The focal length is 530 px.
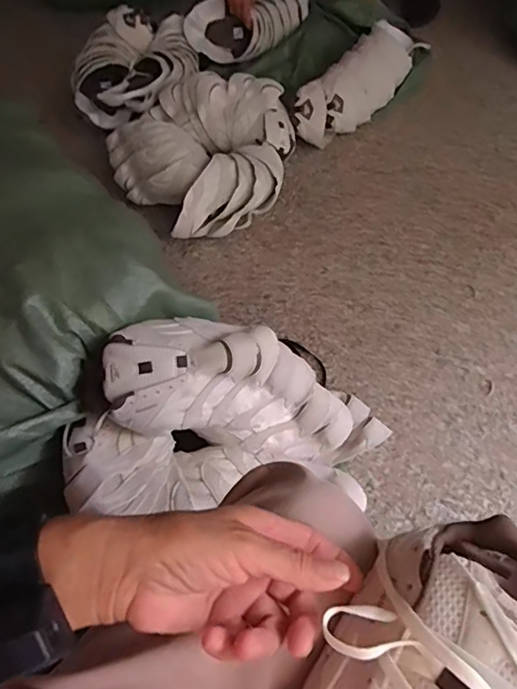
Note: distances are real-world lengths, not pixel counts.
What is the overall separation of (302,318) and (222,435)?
1.036ft

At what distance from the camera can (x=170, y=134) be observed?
1112mm

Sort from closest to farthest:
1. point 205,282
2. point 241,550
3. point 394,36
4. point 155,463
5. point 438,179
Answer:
point 241,550
point 155,463
point 205,282
point 438,179
point 394,36

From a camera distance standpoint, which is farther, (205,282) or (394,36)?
(394,36)

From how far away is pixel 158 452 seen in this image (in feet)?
2.362

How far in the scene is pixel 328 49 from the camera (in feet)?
4.517

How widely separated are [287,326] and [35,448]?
47.8 centimetres

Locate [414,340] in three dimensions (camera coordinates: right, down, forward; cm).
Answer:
(27.7, -0.7, 93.8)

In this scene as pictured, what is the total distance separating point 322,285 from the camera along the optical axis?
40.25 inches

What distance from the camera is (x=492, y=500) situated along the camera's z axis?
77.1 cm

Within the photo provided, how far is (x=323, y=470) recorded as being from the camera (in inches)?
30.19

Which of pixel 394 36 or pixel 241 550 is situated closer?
pixel 241 550

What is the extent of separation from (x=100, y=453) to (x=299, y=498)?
0.396m

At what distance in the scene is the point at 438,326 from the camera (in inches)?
37.45

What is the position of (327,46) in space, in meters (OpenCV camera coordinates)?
(0.178, -0.776, 1.374)

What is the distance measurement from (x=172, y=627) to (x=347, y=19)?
159.4 centimetres

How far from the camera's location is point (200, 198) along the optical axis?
3.389 ft

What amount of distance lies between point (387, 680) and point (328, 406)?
20.38 inches

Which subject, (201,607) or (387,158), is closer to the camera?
(201,607)

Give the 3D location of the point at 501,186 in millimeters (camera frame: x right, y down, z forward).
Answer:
(527, -342, 1142)

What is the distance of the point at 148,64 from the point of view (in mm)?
1268

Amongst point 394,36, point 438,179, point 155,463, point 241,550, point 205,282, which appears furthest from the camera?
point 394,36

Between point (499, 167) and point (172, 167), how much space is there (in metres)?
0.718
